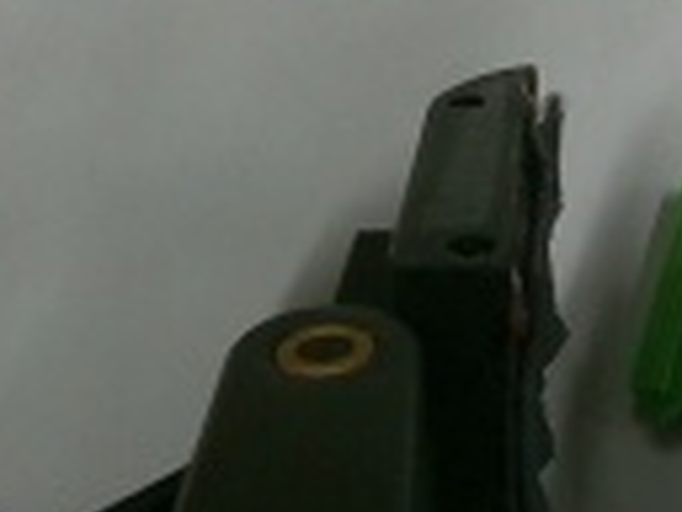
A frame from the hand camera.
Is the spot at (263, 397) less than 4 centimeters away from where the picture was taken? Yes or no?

No.

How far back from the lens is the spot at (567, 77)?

Approx. 12.5 centimeters.

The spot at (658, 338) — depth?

Approx. 11.0 centimeters.

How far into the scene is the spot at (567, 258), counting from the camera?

Approx. 11.8 centimeters.

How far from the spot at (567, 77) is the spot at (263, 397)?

Approx. 7.1 centimeters.

